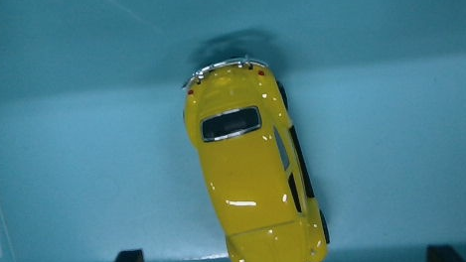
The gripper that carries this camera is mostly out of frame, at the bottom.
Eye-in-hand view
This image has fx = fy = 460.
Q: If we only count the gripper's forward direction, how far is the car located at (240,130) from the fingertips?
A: Roughly 3.7 cm.
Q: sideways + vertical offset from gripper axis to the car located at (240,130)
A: Left: 1.5 cm and up: 3.9 cm.
